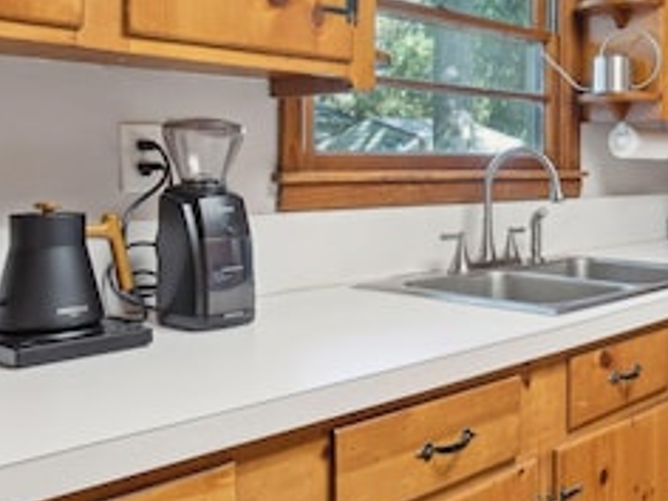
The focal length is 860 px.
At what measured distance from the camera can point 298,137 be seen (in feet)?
5.96

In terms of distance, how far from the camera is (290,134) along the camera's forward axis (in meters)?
1.80

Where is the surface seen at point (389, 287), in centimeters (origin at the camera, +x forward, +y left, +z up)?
(183, -12, -7)

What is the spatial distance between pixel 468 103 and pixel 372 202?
0.52 metres

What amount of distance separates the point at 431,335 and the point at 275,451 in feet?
1.17

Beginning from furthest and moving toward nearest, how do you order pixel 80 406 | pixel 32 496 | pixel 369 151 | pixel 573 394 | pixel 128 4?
pixel 369 151
pixel 573 394
pixel 128 4
pixel 80 406
pixel 32 496

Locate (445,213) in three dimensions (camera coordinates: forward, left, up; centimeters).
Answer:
(212, -28, 9)

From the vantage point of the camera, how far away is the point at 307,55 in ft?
4.65

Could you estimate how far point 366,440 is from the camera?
1140 millimetres

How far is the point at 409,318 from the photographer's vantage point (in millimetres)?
1482

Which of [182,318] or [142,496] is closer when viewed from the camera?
[142,496]

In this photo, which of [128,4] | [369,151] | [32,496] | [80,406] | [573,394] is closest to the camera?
[32,496]

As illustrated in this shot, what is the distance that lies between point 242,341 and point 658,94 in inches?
61.6

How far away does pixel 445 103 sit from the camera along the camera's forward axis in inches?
88.0

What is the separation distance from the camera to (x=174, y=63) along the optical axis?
135 cm

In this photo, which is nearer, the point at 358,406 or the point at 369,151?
the point at 358,406

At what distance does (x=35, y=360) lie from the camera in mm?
1238

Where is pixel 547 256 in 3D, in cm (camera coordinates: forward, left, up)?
(238, -61, -2)

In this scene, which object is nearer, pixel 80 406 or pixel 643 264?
pixel 80 406

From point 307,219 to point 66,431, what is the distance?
963mm

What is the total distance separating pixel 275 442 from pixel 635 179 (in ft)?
6.69

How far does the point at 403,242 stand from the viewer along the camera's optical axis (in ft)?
6.62

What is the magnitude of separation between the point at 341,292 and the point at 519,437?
55cm
